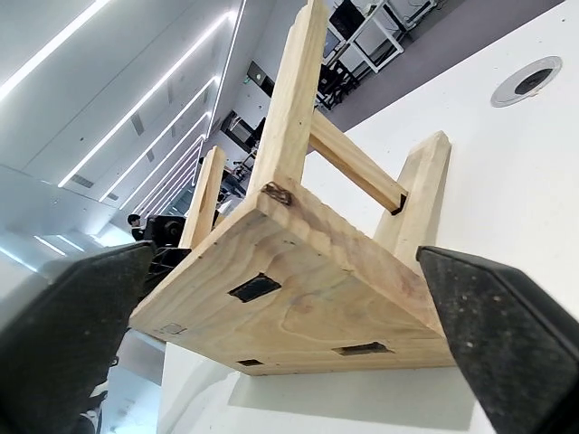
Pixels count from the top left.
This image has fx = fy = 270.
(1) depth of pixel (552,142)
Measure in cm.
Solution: about 18.8 cm
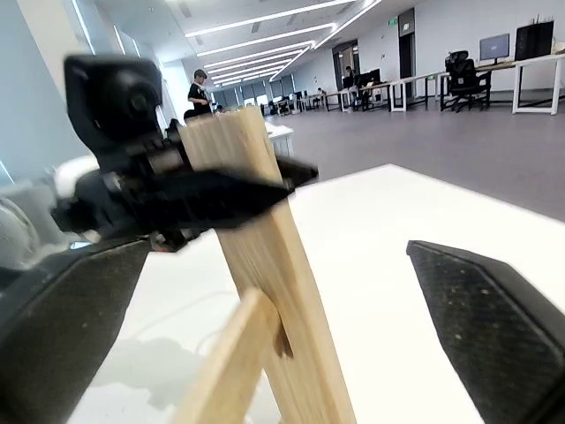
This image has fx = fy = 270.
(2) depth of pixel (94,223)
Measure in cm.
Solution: about 16.3 cm
